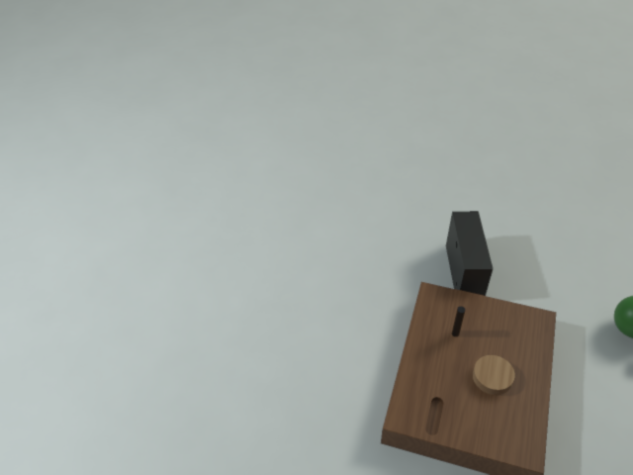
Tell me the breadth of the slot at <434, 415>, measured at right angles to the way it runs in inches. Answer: 0.4 inches
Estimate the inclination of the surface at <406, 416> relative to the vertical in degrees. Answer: 90 deg
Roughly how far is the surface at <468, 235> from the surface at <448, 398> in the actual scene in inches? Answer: 6.6 inches
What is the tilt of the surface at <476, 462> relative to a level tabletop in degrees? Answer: 90 deg
